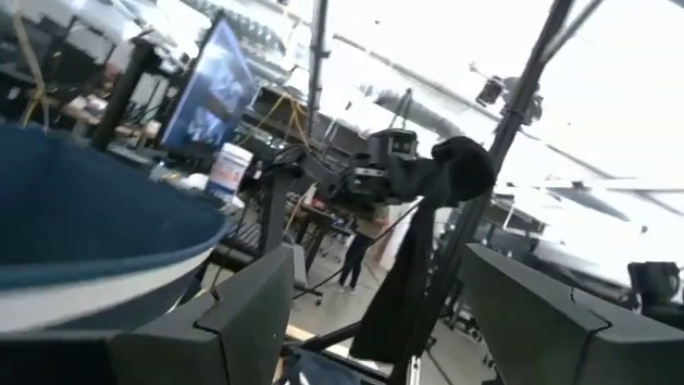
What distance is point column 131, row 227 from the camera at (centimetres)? Maybe 45.9 centimetres.
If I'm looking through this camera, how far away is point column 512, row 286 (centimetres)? Maybe 7.9 centimetres.
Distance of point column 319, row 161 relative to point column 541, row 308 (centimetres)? They're about 67.2 centimetres apart.
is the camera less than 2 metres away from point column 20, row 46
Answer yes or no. No
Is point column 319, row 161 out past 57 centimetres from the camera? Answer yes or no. Yes
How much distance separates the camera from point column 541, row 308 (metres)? That's 0.069 metres.
